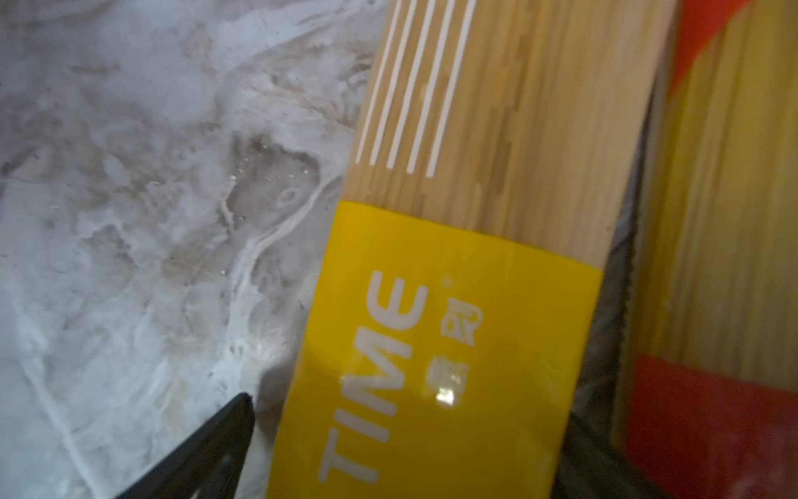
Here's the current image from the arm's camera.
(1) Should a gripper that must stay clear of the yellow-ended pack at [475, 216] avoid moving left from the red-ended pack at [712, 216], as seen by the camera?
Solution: Yes.
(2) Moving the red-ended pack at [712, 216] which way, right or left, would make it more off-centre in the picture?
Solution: Right.
